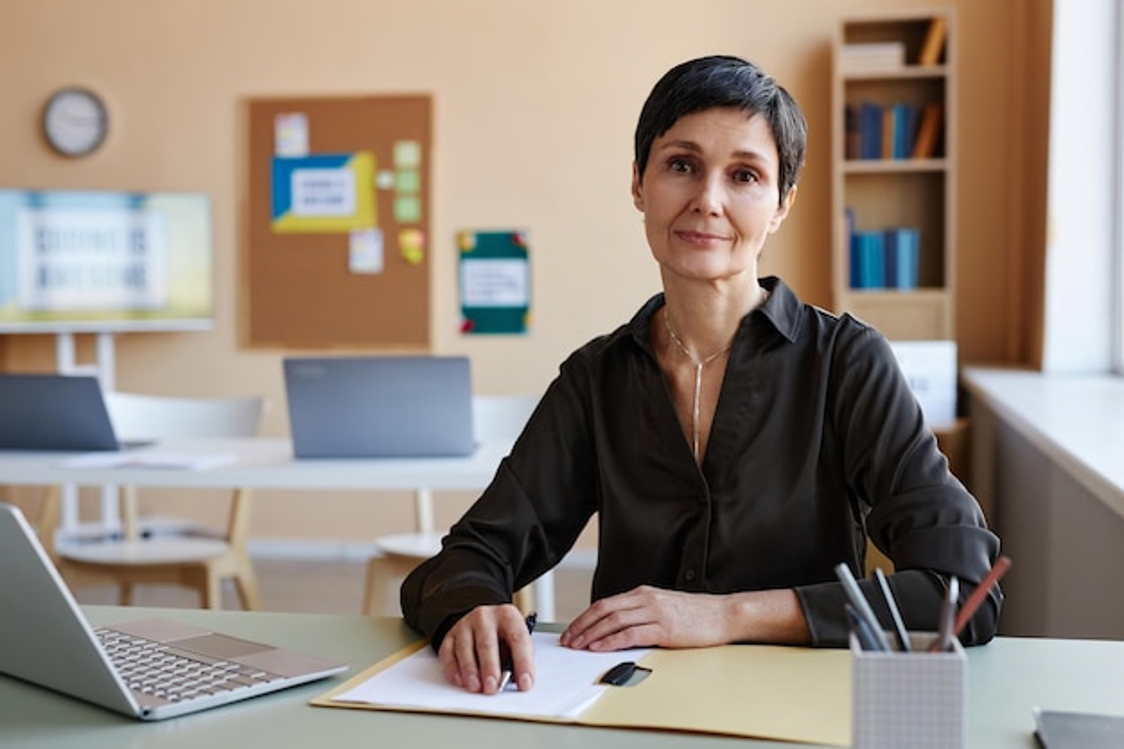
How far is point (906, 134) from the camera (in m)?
5.227
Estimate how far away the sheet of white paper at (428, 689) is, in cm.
128.7
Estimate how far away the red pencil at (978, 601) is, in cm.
94.9
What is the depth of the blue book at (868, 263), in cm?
525.0
